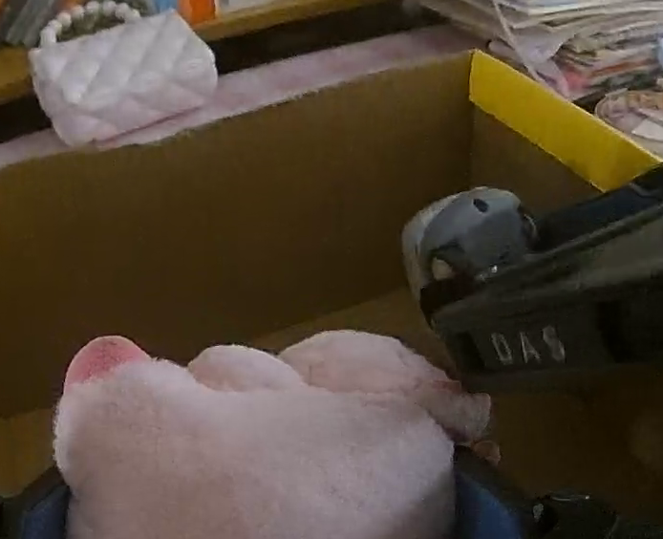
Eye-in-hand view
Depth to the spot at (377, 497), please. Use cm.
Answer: 11.3 centimeters
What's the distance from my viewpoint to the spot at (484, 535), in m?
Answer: 0.110 meters
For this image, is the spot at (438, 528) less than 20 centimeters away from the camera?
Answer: yes
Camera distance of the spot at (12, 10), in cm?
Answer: 53.5 centimeters
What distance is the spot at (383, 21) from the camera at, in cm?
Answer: 66.7 centimeters
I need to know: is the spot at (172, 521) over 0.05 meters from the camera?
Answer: yes
